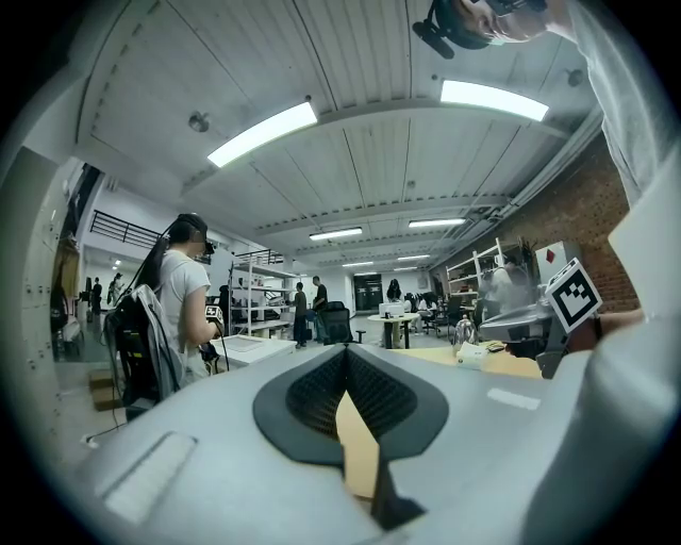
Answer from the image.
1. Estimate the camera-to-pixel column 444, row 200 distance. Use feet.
Looks like 9 feet.
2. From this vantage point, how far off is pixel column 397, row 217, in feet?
That's 11 feet.
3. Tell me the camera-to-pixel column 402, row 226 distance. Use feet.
13 feet.
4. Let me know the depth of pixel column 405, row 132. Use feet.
It's roughly 5 feet from the lens.
